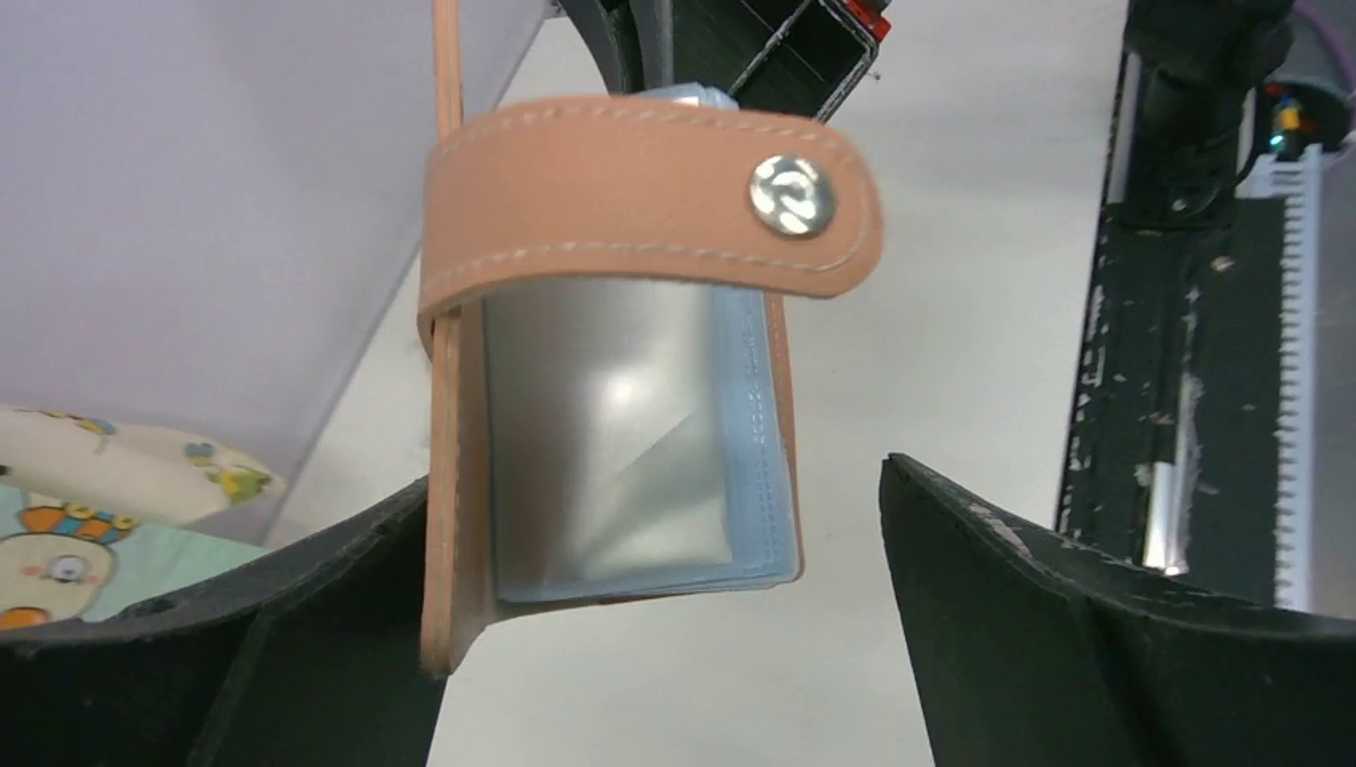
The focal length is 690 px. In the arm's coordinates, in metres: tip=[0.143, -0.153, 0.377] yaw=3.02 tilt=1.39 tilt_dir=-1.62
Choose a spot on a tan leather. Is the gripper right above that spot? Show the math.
Tan leather: at (590, 187)
Where the gripper would land: (680, 471)
Error right in the image ≈ 0.027 m, after correcting for the viewing angle (in raw pixels, the point is left of the landing spot)
Error up in the image ≈ -0.005 m, after correcting for the viewing angle (in raw pixels, the point is above the landing spot)
Image right, in the arm's axes = (cos(yaw), sin(yaw)) = (cos(3.02), sin(3.02)) = (-0.993, 0.121)
Image up, in the arm's axes = (-sin(yaw), cos(yaw)) = (-0.121, -0.993)
Move = error right · image right + error up · image up = 0.027 · (-0.993, 0.121) + (-0.005) · (-0.121, -0.993) = (-0.026, 0.008) m
New position = tip + move = (0.143, -0.153) + (-0.026, 0.008) = (0.117, -0.145) m
Distance to move = √((-0.026)² + 0.008²) = 0.027 m
Lined up (within 0.02 m)? 0.027 ≥ 0.02, so no
